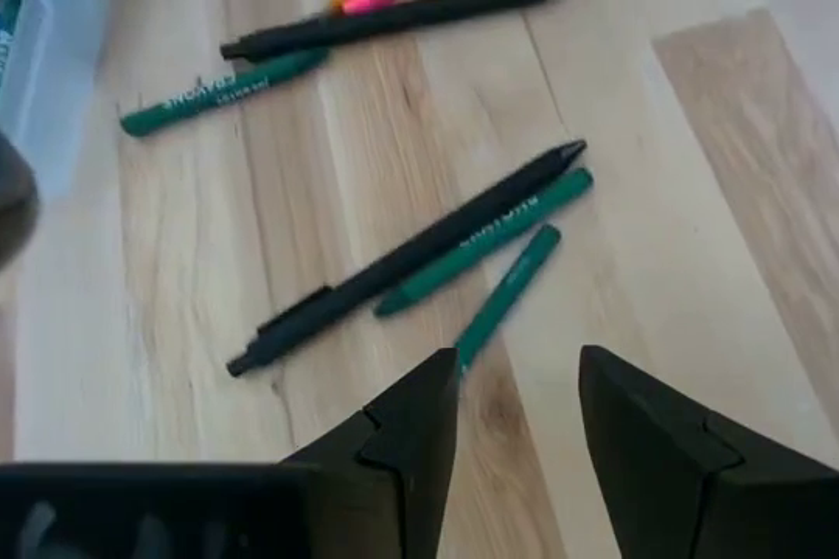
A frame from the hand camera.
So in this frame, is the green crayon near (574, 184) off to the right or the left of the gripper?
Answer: Right.
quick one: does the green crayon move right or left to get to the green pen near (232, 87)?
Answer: Left.
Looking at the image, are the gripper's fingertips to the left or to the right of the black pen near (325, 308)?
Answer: Right.
